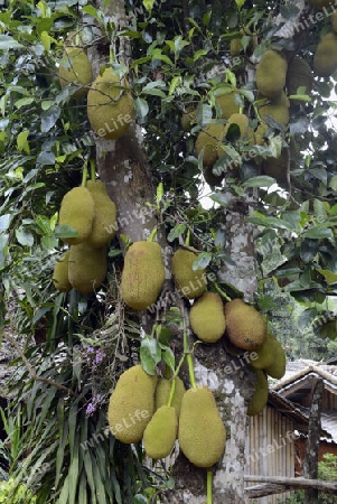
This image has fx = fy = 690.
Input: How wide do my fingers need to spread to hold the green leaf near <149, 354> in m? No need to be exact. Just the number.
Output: 0.1
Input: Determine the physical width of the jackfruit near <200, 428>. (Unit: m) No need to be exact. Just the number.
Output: 0.2
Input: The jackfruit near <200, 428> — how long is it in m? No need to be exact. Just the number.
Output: 0.3
